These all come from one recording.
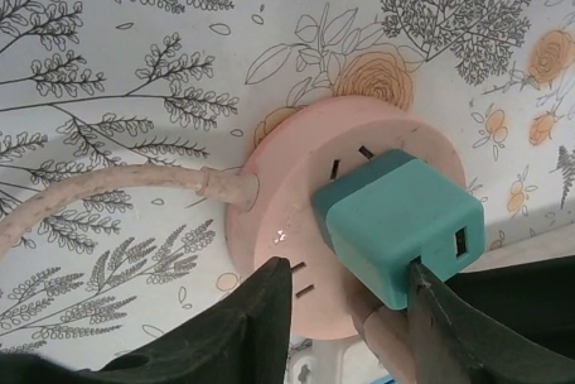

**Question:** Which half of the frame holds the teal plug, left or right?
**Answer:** right

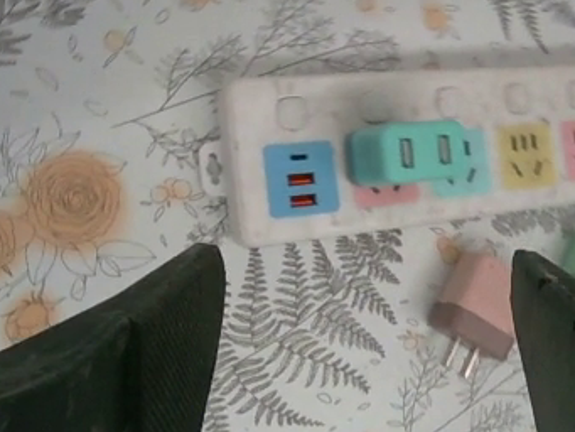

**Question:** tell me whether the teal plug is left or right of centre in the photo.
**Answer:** right

